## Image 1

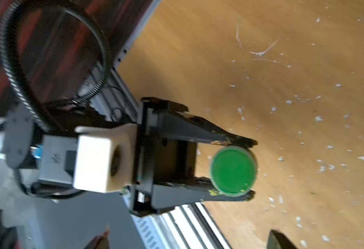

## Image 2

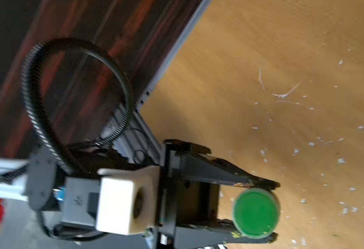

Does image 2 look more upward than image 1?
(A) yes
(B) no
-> (A) yes
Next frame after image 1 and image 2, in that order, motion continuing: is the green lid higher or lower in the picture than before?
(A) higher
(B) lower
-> (B) lower
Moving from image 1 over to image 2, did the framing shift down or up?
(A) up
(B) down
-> (A) up
